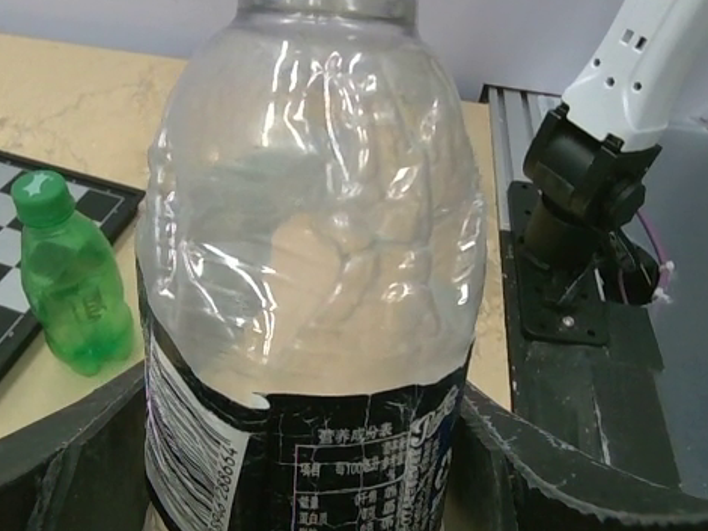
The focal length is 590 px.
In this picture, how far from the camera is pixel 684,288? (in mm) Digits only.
539
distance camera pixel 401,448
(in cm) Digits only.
8.8
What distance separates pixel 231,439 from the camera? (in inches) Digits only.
3.3
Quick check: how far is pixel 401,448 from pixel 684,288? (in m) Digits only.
0.537
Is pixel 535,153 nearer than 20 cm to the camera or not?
No.
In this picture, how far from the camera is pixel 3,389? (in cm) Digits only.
40.4
